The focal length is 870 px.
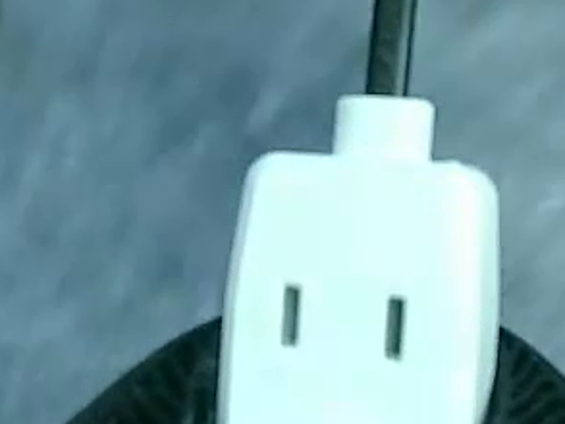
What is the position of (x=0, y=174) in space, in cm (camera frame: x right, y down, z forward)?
(-4.6, -0.6, 14.8)

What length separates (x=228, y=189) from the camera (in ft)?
0.47

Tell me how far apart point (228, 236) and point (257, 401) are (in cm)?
4.2

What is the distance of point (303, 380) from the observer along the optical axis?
0.11 m

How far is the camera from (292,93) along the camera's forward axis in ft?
0.46

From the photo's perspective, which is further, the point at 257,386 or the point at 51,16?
the point at 51,16

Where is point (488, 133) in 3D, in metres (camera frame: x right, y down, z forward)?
(0.033, -0.012, 0.136)

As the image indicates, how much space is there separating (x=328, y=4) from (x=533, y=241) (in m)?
0.05

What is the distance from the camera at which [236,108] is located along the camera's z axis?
0.14 meters

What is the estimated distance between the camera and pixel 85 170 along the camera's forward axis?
0.476 feet

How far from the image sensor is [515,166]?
0.14 meters

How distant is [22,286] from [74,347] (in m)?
0.01

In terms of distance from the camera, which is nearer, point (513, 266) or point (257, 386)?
point (257, 386)

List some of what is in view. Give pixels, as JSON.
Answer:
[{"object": "outlet socket", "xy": [361, 282]}]

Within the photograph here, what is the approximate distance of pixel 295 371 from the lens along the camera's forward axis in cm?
10.8

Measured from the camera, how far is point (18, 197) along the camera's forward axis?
148 millimetres

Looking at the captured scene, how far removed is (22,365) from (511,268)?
0.276ft
